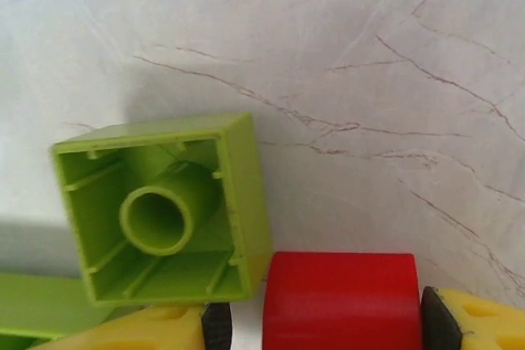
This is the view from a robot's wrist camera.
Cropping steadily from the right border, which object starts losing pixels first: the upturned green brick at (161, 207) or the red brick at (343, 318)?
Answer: the red brick
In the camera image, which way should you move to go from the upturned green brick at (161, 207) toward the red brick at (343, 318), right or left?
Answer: right
